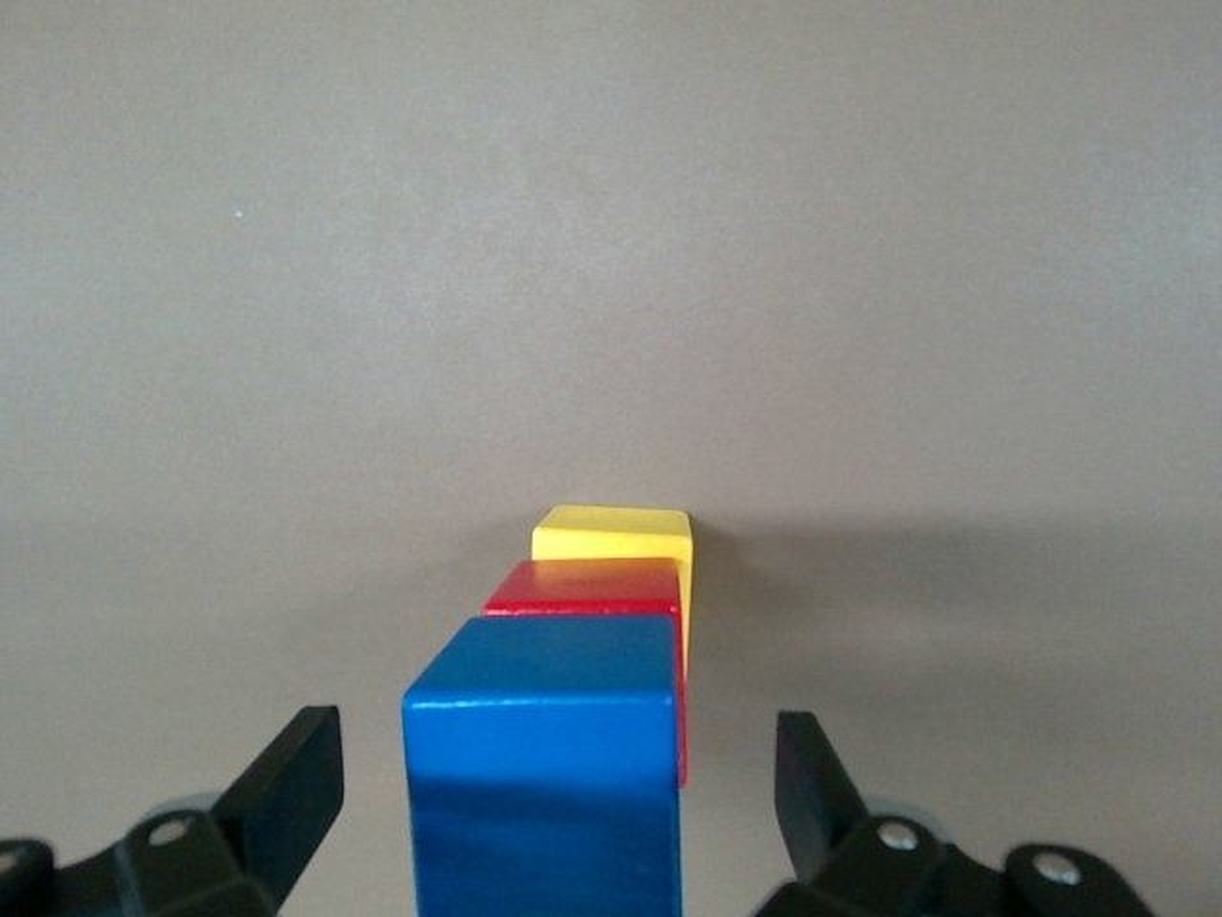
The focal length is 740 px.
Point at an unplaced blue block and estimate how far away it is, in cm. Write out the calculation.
Pixel: (541, 717)
Edge pixels: (408, 769), (677, 765)
Size in the image = sqrt((677 - 408)^2 + (769 - 765)^2) = 269 px
Actual size: about 4.8 cm
Distance from the camera = focal length * actual size / size in the image = 740 * 4.8 / 269 = 13.2 cm
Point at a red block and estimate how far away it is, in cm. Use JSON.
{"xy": [608, 583], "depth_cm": 19.2}
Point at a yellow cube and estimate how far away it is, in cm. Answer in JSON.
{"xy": [569, 533], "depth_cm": 22.5}
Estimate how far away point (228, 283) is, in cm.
27.9
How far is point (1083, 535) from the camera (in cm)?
26.4
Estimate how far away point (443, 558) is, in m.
0.283
